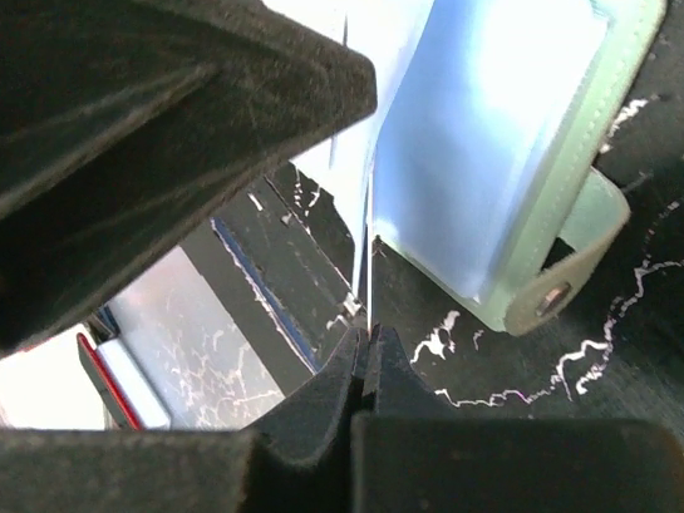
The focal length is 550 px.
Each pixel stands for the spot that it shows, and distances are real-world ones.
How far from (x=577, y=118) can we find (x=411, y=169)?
2.23 inches

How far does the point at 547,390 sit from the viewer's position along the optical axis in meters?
0.169

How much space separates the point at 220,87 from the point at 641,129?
0.094m

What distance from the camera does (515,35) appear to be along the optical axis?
13.0 centimetres

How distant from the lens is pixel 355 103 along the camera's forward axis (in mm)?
104

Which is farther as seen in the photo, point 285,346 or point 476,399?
point 285,346

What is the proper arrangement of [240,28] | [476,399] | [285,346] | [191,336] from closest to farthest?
[240,28]
[476,399]
[285,346]
[191,336]

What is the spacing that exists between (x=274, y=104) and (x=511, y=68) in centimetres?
6.9

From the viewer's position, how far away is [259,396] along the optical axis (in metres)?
0.369

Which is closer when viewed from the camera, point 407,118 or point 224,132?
point 224,132

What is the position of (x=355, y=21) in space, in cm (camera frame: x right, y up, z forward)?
(0.5, 7.1, 16.7)

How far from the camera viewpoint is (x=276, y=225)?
277 millimetres

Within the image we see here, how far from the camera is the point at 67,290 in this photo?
0.092 meters

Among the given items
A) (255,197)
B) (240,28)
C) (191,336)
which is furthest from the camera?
(191,336)

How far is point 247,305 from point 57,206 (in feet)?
0.789

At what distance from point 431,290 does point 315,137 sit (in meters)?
0.106

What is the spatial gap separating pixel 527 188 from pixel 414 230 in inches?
1.83

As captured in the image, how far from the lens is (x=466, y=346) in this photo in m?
0.193

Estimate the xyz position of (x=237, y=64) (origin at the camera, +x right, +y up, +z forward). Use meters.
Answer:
(-0.016, 0.030, 0.088)

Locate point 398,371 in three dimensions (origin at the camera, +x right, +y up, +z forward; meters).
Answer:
(0.011, -0.022, 0.103)

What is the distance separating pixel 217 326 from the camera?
1.268ft

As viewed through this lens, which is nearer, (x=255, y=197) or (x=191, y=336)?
(x=255, y=197)

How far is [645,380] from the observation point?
140 mm
